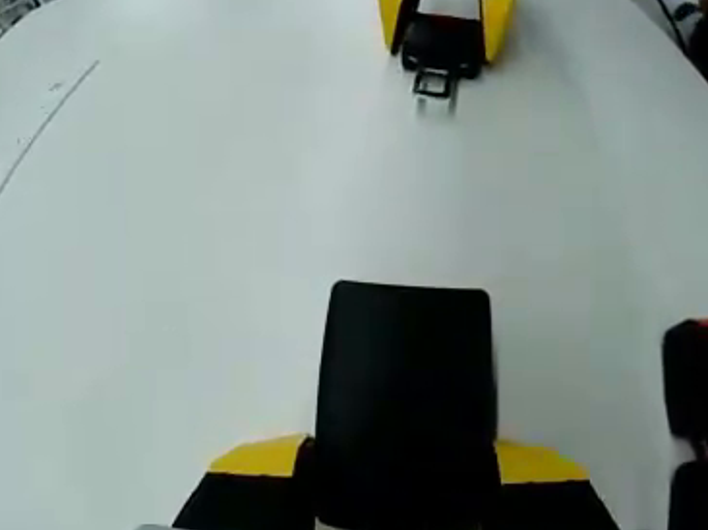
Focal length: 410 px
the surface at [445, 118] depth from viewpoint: 21 cm
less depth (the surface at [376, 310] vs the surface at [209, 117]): the surface at [376, 310]
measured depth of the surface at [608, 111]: 21 cm
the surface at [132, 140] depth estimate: 23 cm
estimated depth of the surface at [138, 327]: 16 cm
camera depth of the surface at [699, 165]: 18 cm
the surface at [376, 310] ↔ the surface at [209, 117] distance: 18 cm
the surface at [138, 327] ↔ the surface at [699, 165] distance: 32 cm
